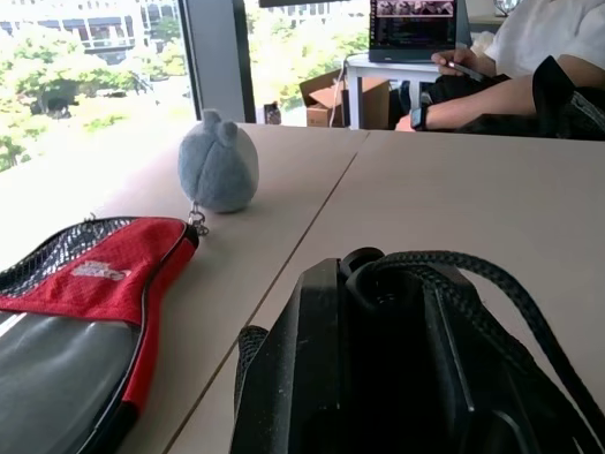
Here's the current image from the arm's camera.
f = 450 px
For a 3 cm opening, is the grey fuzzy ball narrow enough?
Nope
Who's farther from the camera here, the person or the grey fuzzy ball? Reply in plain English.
The person is further away.
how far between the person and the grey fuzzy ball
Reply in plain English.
The distance is about 74.6 cm.
